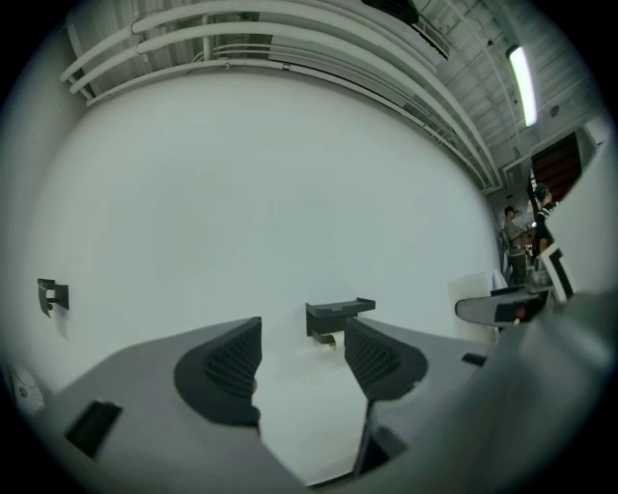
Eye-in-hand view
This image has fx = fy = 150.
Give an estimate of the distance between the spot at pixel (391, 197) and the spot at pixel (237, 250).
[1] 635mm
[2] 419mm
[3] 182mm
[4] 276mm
1
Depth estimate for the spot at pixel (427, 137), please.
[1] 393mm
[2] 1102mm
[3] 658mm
2
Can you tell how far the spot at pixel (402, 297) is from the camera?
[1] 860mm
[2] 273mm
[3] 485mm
3
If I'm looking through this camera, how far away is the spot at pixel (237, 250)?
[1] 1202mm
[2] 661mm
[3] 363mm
3
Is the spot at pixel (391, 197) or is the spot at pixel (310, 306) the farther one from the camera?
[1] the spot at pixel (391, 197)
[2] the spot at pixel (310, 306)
1
